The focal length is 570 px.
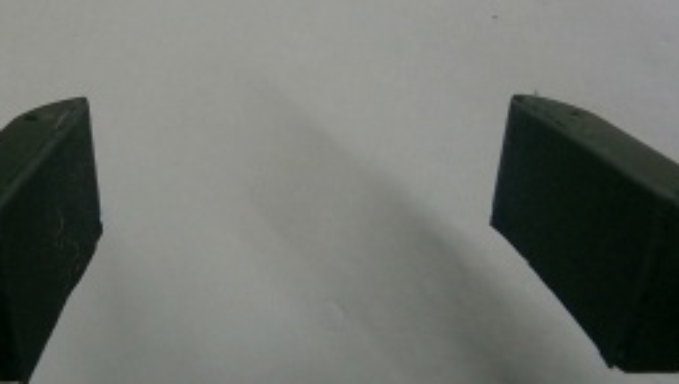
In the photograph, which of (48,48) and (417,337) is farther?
(48,48)

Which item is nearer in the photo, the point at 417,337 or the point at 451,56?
the point at 417,337

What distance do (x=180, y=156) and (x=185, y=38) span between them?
41mm

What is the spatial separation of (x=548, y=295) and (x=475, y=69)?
59 millimetres

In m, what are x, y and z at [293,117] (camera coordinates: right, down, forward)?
(-0.013, -0.021, 0.155)

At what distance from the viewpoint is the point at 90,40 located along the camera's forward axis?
0.574 ft

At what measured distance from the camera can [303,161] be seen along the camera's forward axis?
0.492 ft

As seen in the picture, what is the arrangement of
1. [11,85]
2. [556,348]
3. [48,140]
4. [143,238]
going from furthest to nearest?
1. [11,85]
2. [143,238]
3. [556,348]
4. [48,140]

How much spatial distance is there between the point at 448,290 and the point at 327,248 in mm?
29

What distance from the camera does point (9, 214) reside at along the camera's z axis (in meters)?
0.065

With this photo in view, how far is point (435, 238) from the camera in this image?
138mm

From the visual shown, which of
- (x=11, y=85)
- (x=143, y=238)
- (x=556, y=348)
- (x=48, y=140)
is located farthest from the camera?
(x=11, y=85)

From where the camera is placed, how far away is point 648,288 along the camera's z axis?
7.8cm

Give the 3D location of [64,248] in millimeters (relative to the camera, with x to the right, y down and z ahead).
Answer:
(-42, 9, 83)

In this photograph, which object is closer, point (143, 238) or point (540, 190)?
point (540, 190)

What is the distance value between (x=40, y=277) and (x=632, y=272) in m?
0.078

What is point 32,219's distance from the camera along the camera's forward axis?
7.2cm

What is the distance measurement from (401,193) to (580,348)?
0.049m

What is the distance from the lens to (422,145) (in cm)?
14.8

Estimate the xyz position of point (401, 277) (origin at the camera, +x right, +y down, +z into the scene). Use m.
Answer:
(0.013, 0.019, 0.136)

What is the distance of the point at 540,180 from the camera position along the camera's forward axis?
0.316 feet

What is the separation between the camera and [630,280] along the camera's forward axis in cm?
8.0

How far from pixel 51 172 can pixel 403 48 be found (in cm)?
10.7
